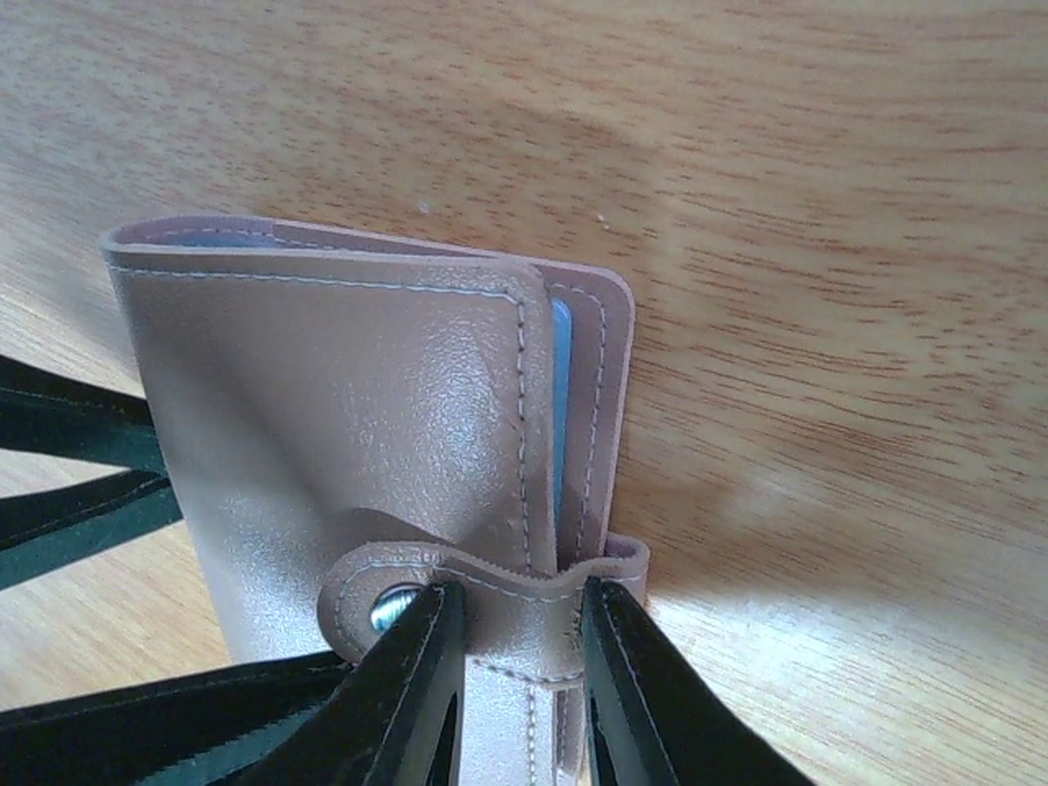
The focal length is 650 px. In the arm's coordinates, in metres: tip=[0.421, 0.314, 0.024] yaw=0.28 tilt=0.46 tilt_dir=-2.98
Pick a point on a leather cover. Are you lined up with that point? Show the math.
Leather cover: at (339, 375)
Spot straight below the gripper: (523, 616)
Offset right in the picture ≈ -0.022 m
Offset up in the picture ≈ 0.038 m
Picture right, in the arm's axes = (cos(yaw), sin(yaw)) = (cos(0.28), sin(0.28)) = (0.961, 0.276)
Picture up, in the arm's axes = (-sin(yaw), cos(yaw)) = (-0.276, 0.961)
Move = offset right × picture right + offset up × picture up = -0.022 × (0.961, 0.276) + 0.038 × (-0.276, 0.961) = (-0.032, 0.030) m
New position = tip + move = (0.421, 0.314) + (-0.032, 0.030) = (0.389, 0.344) m
Distance to move = √((-0.032)² + 0.030²) = 0.044 m
Lined up (within 0.02 m)? 0.044 ≥ 0.02, so no
